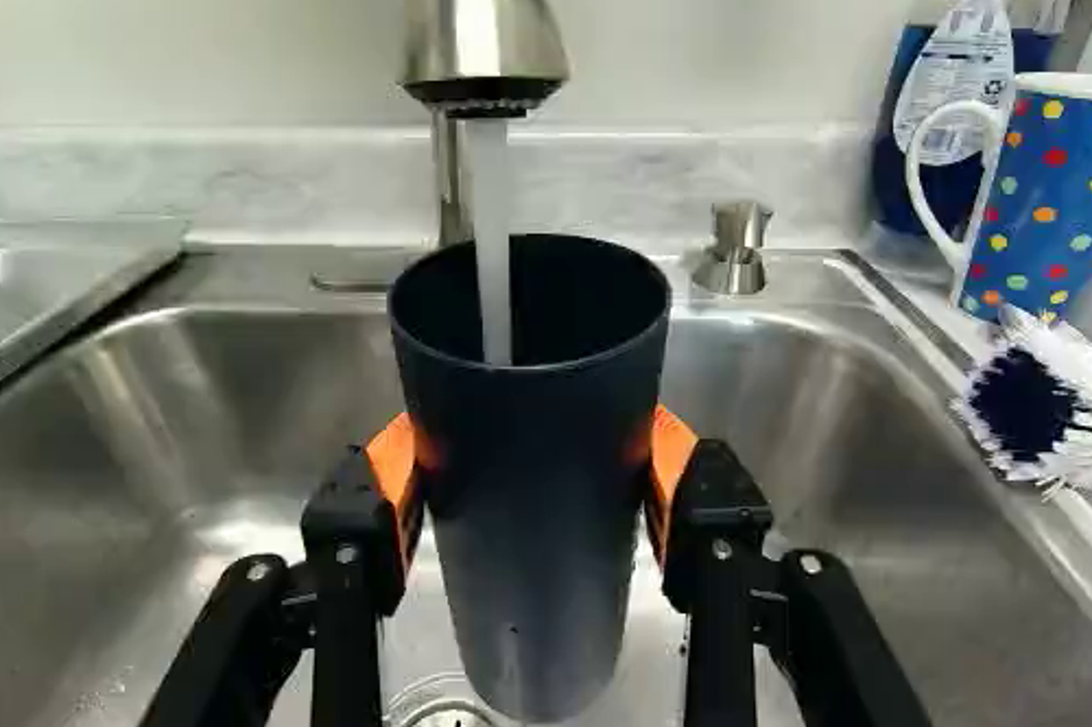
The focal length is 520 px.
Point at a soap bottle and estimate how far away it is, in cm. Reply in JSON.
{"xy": [968, 60], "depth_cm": 33.1}
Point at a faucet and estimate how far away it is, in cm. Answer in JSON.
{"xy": [481, 14], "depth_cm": 14.4}
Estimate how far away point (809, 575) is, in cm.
11.6
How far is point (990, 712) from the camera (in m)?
0.23
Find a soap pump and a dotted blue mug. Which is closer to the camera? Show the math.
Soap pump: at (737, 247), depth ≈ 37.5 cm
Dotted blue mug: at (1073, 188), depth ≈ 27.8 cm
Comparison: 27.8 < 37.5
Closer to the camera: dotted blue mug
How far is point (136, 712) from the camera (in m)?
0.34
